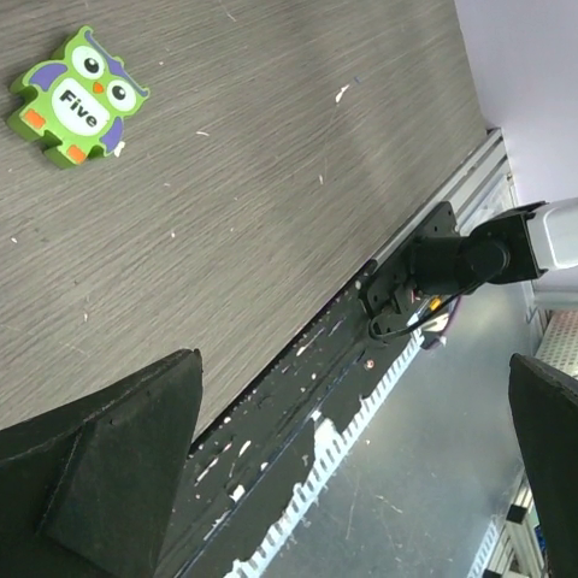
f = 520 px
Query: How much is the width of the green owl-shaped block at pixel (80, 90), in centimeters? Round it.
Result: 7 cm
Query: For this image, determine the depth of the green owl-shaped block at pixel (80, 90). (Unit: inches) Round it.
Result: 11 in
